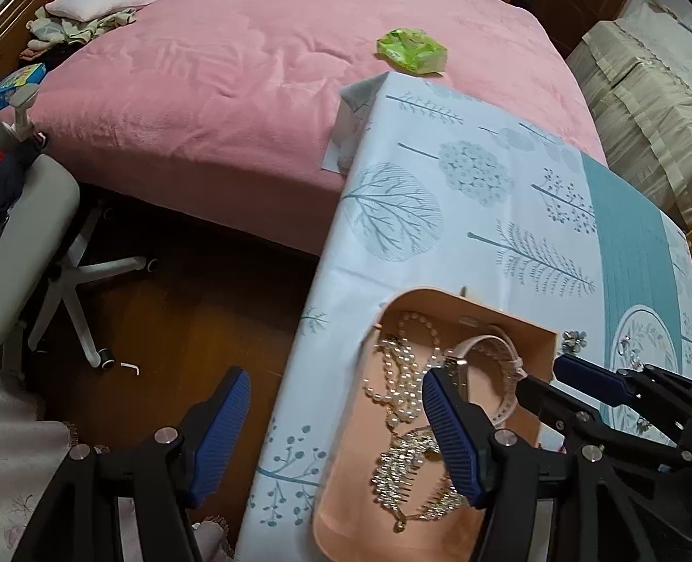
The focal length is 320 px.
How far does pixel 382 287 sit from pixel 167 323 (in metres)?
0.821

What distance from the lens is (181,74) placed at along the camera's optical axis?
515 mm

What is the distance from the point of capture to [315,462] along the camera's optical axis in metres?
0.186

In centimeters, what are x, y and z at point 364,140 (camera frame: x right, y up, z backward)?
(2.0, 14.0, -29.6)

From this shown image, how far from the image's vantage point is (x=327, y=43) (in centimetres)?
58.1

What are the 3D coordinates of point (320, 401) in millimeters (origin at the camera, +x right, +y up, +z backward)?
(-16, -81, -202)

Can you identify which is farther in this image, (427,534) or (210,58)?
(210,58)

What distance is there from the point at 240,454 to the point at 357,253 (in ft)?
2.454

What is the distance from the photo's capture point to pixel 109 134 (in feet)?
1.594

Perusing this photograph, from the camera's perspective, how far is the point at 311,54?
56.3cm

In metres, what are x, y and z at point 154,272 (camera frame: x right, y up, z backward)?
(-0.604, 0.033, -0.878)

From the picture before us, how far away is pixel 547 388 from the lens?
0.135m

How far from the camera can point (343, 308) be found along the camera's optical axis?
0.750ft

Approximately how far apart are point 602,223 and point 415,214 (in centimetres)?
27.1

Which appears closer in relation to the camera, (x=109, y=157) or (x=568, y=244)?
(x=568, y=244)

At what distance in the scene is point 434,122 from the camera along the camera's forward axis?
321 millimetres

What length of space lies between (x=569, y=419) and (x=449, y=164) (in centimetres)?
25.9

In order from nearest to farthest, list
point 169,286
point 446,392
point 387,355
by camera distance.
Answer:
point 446,392 < point 387,355 < point 169,286

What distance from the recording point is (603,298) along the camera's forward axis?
0.859 ft

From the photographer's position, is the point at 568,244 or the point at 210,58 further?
the point at 210,58

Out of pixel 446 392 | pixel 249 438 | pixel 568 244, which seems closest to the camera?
pixel 446 392

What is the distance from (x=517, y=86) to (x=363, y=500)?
34.86 inches

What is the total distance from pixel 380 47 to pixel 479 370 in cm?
66.8
